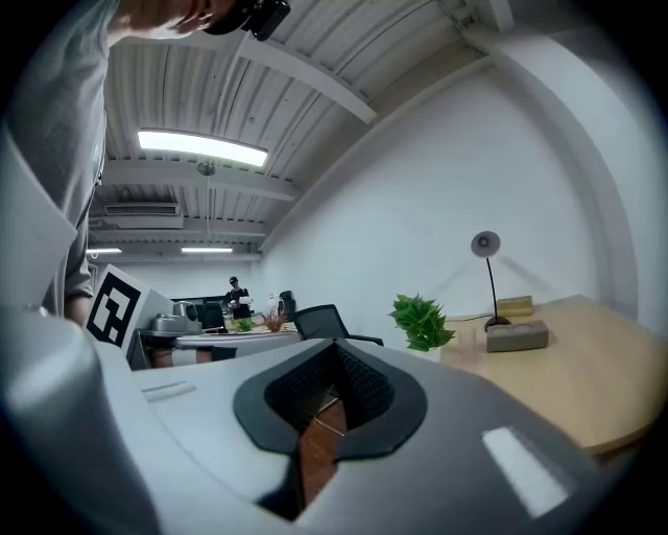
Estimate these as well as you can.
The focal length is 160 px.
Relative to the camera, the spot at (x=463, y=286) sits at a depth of 3ft.
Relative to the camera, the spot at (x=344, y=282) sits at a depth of 6ft.
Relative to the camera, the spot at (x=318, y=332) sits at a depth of 4ft.
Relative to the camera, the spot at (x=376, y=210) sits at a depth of 5ft.
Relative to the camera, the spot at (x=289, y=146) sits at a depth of 6ft.
